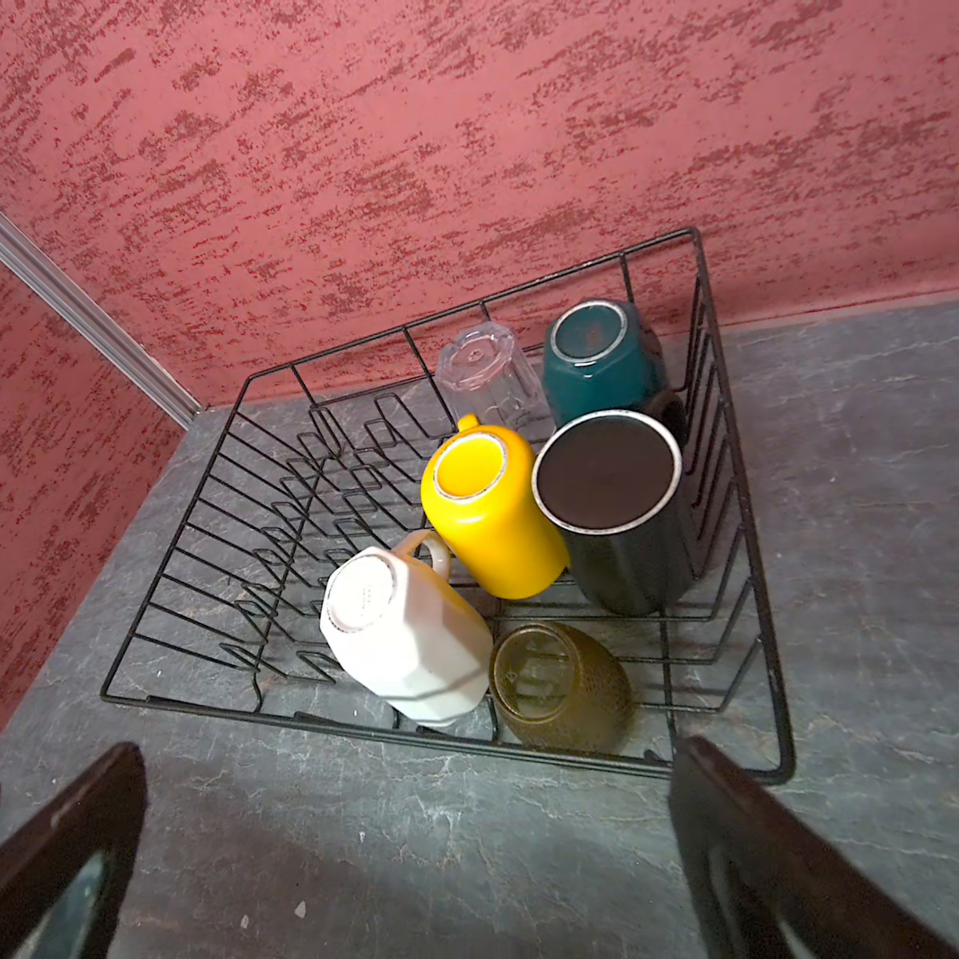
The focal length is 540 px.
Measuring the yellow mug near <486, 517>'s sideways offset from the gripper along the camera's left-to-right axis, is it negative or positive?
Positive.
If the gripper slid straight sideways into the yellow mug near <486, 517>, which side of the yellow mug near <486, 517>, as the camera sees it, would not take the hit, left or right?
Right.
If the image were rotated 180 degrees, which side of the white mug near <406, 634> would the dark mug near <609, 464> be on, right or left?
Left.
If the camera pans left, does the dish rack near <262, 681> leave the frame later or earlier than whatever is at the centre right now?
Later.
